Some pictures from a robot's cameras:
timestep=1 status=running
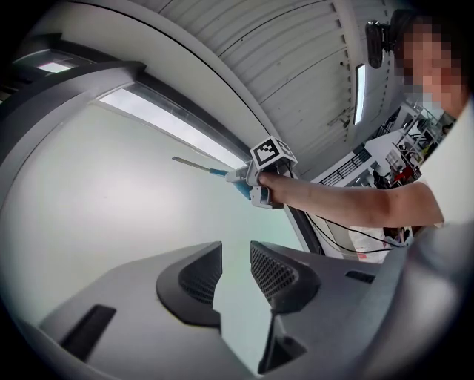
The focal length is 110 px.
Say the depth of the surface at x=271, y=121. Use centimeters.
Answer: 143
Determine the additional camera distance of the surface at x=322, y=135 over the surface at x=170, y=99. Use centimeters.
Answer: 125
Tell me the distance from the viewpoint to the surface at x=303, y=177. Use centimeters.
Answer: 317
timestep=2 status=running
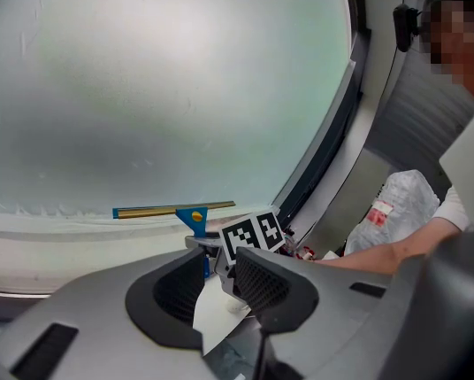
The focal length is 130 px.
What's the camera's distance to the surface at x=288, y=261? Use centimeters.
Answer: 8
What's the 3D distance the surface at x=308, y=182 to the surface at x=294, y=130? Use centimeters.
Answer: 45
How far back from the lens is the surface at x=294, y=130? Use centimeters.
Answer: 50
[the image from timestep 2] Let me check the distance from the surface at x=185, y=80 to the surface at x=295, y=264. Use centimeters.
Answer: 25
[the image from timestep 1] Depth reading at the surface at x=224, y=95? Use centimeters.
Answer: 80
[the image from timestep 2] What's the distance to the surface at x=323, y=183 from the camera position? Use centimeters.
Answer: 152
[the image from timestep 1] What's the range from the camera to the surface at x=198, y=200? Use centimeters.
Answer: 37
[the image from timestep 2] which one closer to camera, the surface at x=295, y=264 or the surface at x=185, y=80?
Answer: surface at x=295, y=264
